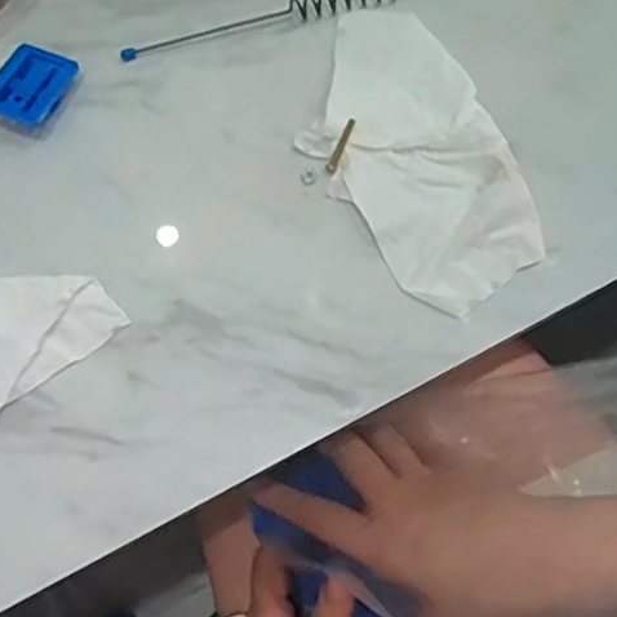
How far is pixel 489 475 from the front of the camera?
41.1 centimetres

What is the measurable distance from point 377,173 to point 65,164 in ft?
0.514

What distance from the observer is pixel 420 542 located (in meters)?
0.381

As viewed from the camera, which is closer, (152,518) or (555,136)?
(152,518)

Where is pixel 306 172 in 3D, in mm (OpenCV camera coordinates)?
(-1, -67, 369)

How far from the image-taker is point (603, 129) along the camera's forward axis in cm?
37.3

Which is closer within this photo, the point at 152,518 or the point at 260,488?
the point at 152,518

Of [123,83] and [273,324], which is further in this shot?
[123,83]

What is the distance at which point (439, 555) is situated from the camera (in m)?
0.376

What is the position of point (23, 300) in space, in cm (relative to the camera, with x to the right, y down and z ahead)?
(-13.1, -0.4, 33.8)

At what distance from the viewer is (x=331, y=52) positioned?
1.270ft

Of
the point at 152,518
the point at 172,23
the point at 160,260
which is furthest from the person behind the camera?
the point at 172,23

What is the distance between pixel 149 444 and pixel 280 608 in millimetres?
136

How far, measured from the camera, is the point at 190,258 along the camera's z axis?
1.172ft

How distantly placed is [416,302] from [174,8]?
0.203m

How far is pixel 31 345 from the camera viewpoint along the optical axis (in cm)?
33.7

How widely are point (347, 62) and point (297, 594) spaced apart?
0.284 meters

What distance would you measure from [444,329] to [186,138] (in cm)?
16.0

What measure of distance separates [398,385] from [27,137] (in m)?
0.224

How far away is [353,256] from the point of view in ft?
1.167

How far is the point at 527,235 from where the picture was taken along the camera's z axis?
0.351 metres

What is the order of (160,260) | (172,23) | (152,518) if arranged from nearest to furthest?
(152,518) < (160,260) < (172,23)

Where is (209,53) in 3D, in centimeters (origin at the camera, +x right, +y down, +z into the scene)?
(-5.2, -13.3, 38.9)
